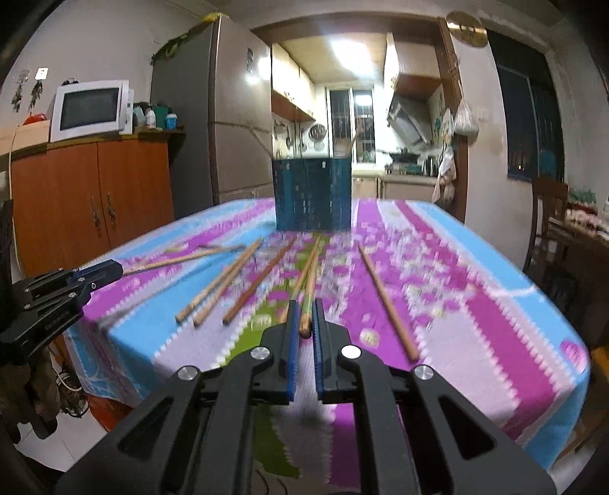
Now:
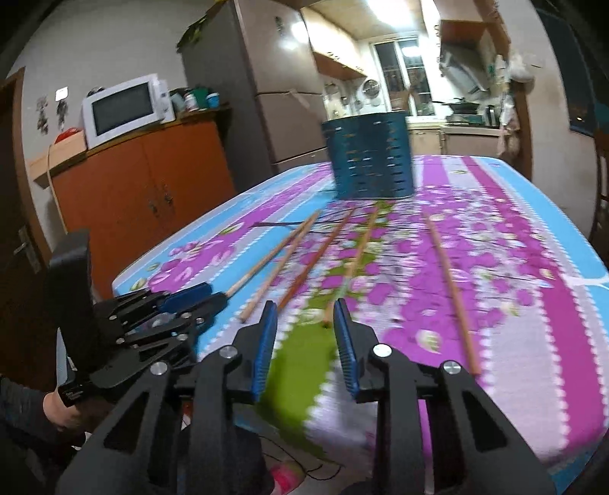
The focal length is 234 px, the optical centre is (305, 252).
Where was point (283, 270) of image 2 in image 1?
[231, 285]
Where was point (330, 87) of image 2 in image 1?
[279, 127]
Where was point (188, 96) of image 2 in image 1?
[150, 112]
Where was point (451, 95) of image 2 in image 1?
[394, 145]
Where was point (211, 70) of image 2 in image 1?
[176, 90]
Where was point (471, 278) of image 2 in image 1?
[403, 292]
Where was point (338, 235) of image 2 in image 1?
[280, 259]
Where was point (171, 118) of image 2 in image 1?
[129, 131]
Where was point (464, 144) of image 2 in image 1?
[400, 191]
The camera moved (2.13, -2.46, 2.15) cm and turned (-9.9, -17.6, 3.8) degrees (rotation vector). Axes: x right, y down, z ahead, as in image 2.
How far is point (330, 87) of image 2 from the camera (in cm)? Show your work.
Match in image 1: (279, 127)
Lens distortion: too large to triangulate
Estimated depth ≈ 249.0 cm
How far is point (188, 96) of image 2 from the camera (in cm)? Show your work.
Match in image 1: (150, 112)
Lens distortion: too large to triangulate
Estimated depth ≈ 79.7 cm
